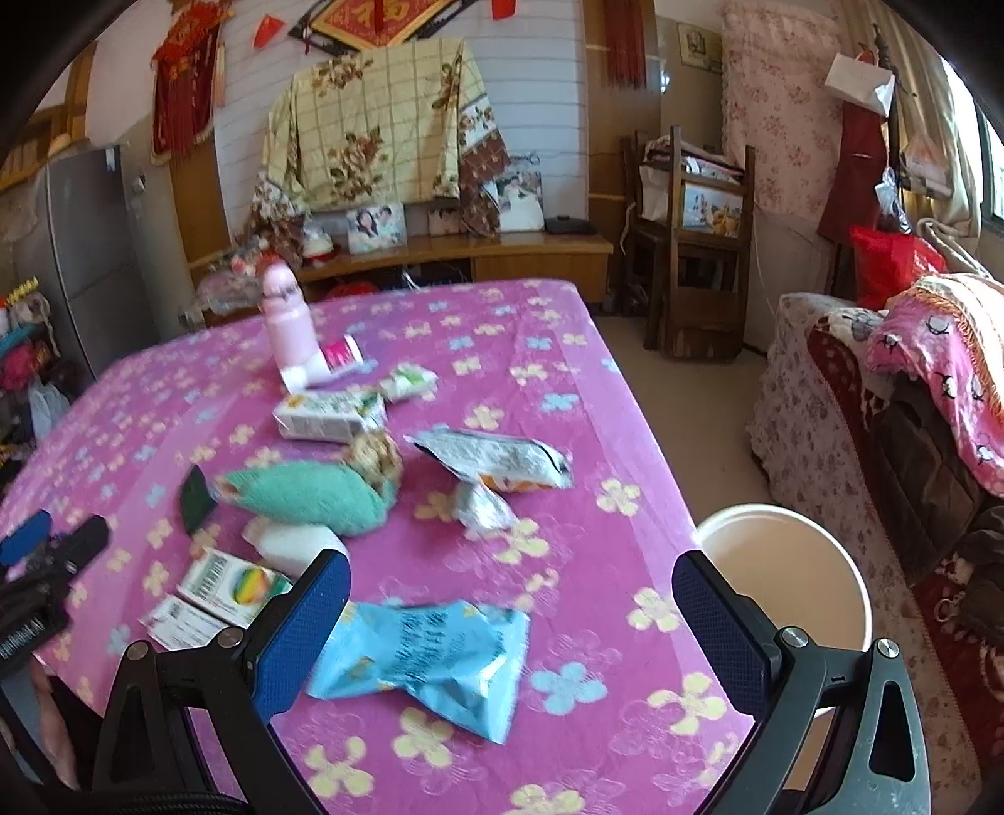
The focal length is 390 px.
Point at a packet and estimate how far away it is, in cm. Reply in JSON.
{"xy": [500, 462], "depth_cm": 28.7}
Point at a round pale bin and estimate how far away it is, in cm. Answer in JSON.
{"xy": [779, 558], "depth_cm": 40.1}
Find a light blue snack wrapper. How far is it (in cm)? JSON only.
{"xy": [458, 657], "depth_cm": 19.5}
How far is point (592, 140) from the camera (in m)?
1.275
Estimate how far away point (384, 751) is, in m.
0.165
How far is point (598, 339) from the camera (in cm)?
55.0
